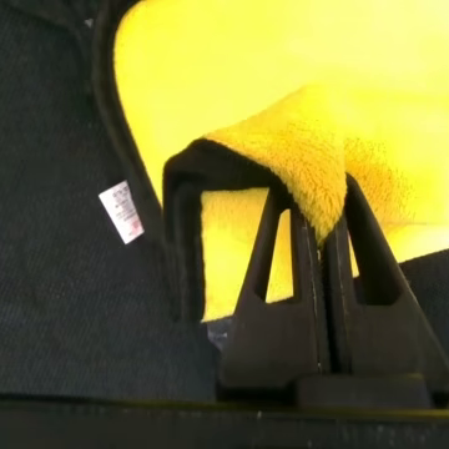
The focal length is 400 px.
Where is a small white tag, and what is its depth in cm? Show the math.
Location: (121, 210)
Edge pixels: (111, 187), (136, 237)
Apparent size = √((136 - 111)² + (237 - 187)²) = 56 px
True size ≈ 2.4 cm
Distance = focal length × true size / apparent size = 400 × 2.4 / 56 = 17.1 cm
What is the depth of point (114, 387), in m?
0.18
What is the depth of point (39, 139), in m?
0.17
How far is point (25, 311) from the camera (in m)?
0.17
